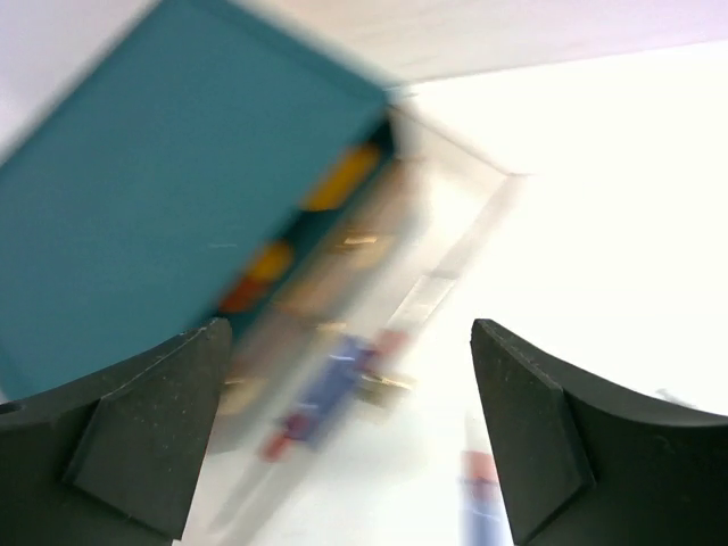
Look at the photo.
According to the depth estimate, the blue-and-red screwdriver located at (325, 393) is 31 centimetres from the camera.
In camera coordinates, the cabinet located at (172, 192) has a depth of 31 centimetres.
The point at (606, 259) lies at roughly 46 centimetres from the camera.
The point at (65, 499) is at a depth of 7 centimetres.
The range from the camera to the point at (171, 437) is 11 centimetres.
